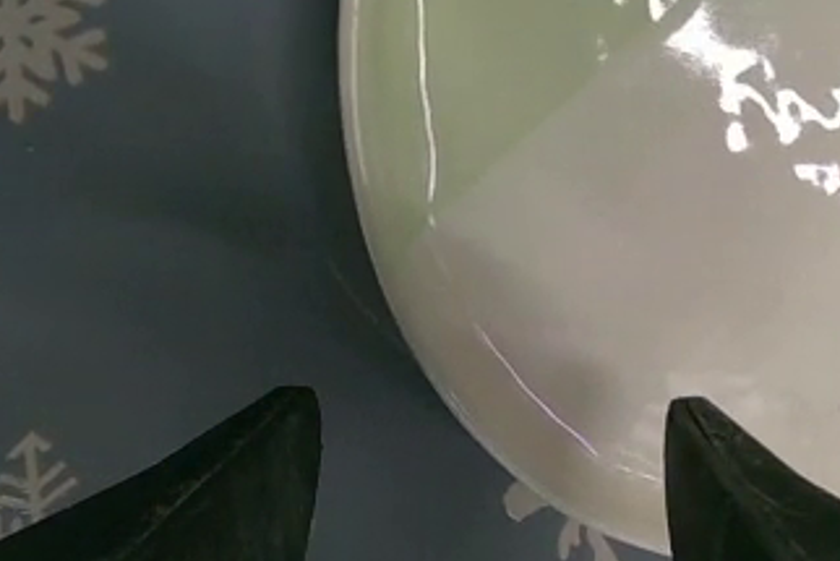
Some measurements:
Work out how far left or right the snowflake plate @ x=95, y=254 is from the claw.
left by 5.6 centimeters
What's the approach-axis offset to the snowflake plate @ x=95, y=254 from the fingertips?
1.6 centimeters
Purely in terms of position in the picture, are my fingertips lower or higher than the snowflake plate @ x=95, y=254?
lower
